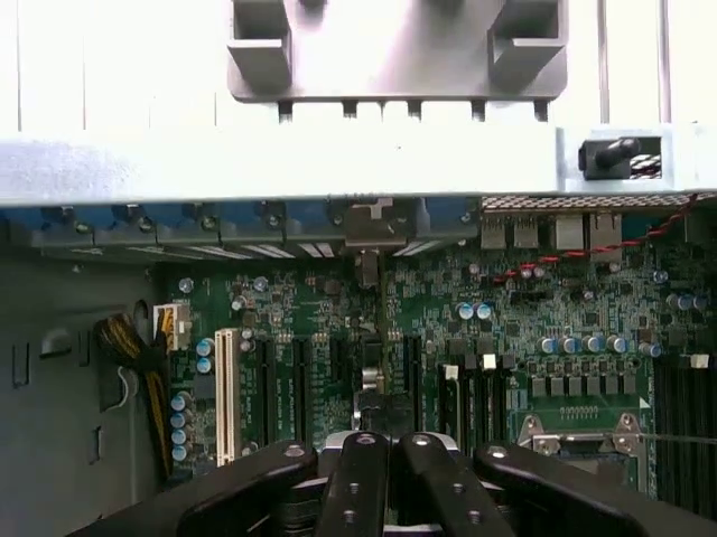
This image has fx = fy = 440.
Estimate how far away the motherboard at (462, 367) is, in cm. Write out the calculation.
Physical size ≈ 27.5 cm
Endpoints: (171, 373), (654, 364)
Size in pixels = √((654 − 171)² + (373 − 364)²) = 483 px
Depth = focal length × physical size / size in pixels = 440 × 27.5 / 483 = 25.1 cm
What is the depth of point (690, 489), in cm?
24.8
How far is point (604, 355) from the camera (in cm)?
25.0
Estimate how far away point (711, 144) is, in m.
0.10
